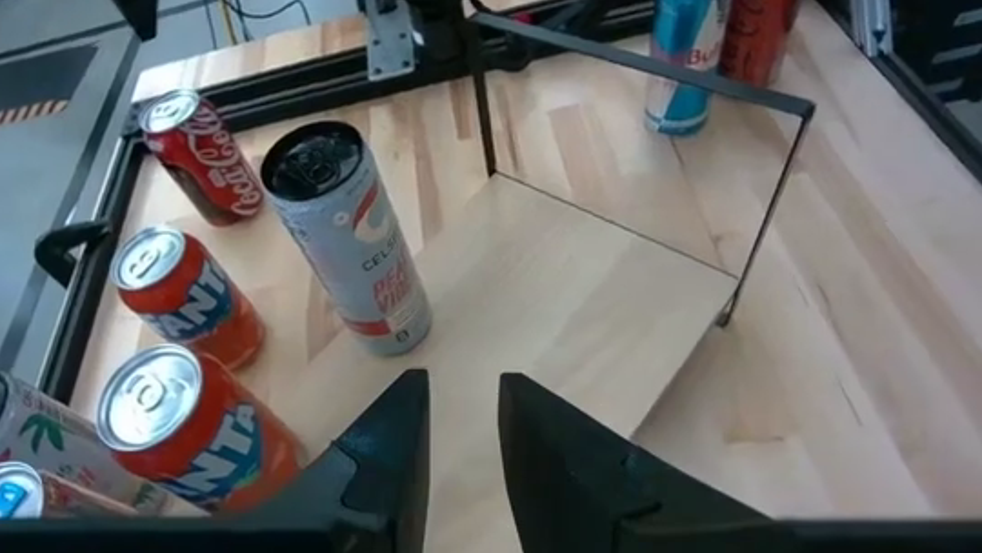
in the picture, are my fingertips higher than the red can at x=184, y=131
No.

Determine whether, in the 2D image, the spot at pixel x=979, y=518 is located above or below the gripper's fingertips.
In the 2D image, the spot at pixel x=979, y=518 is below the gripper's fingertips.

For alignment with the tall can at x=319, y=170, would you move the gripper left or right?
Looks like left.

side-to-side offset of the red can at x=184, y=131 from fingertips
19.7 cm left, approximately.

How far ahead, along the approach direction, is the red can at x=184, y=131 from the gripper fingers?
40.0 cm from the fingertips.

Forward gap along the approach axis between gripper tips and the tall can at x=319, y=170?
Close to 19.5 cm.

